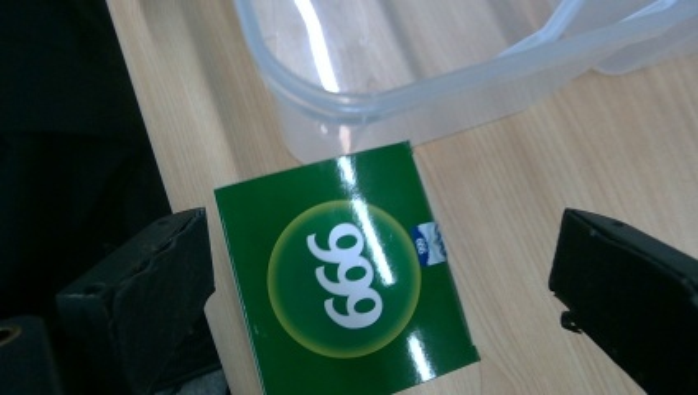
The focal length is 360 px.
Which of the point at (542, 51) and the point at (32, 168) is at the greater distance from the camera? The point at (32, 168)
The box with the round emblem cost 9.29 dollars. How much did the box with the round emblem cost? 9.29 dollars
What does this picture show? A box with a round emblem and a clear plastic container sit on a light wooden table, with dark gripper fingers on either side.
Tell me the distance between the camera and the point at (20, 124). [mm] ~194 millimetres
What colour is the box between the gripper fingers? Green
